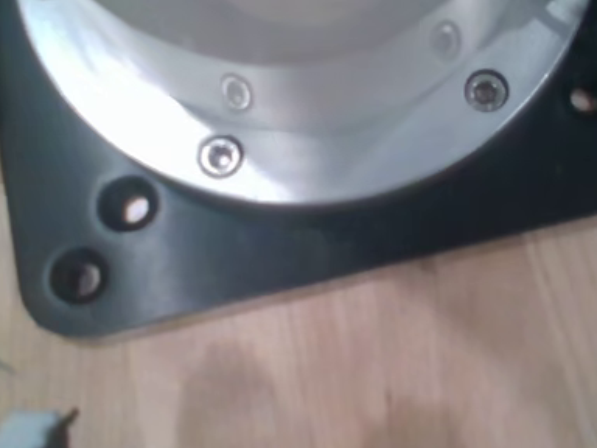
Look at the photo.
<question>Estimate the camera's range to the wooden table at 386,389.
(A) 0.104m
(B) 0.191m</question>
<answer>B</answer>
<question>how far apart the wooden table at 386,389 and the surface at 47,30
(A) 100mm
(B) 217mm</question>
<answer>A</answer>
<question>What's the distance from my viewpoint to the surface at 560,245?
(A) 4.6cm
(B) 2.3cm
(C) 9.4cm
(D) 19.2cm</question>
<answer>D</answer>
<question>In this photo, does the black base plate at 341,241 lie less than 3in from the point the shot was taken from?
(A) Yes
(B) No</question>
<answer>B</answer>
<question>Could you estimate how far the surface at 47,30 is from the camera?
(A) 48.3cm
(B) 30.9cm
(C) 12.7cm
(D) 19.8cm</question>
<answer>D</answer>
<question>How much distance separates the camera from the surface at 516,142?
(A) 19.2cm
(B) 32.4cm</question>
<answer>A</answer>
